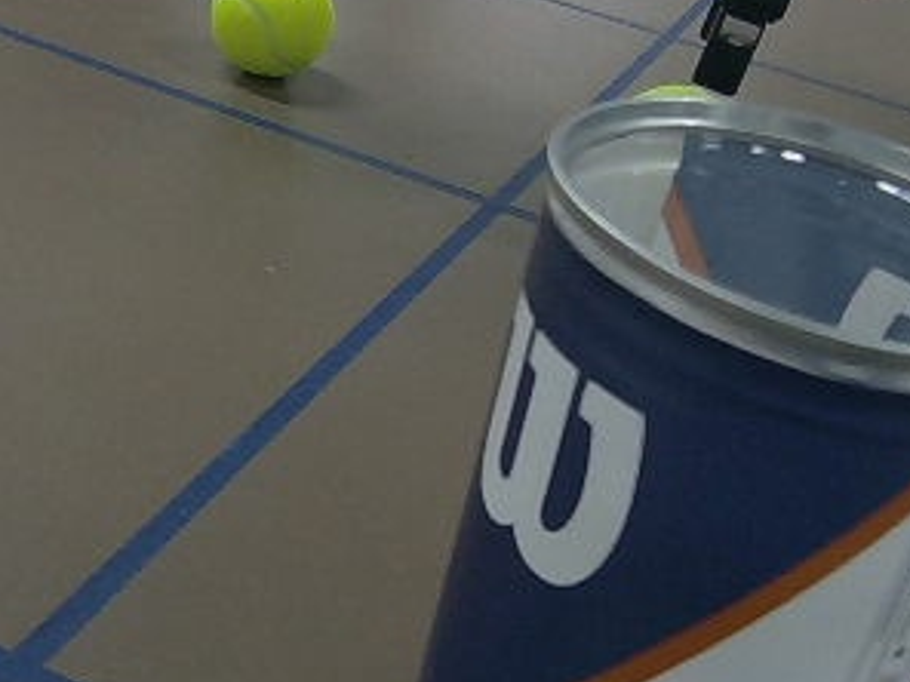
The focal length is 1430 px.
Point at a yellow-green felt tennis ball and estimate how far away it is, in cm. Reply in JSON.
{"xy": [269, 4], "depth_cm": 76.4}
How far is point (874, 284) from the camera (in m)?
0.215
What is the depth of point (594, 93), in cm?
89.4
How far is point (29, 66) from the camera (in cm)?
74.2
